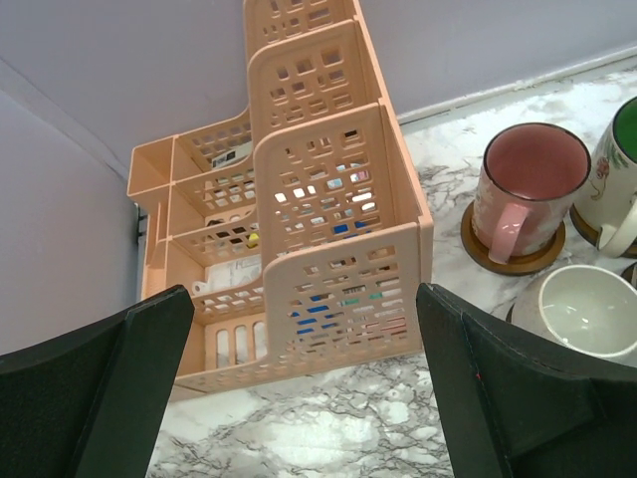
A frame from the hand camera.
[request] Approach-axis distance from fingertips to the peach lattice organiser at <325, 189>, please.
a) 88 mm
b) 128 mm
[reply] b) 128 mm
[request] Fingertips: closer than 500 mm to the handle at <514, 216>?
a) Yes
b) No
[reply] a) Yes
[request] Left or right: which way must the jaws travel to line up with the peach lattice organiser?
a) left
b) right
[reply] b) right
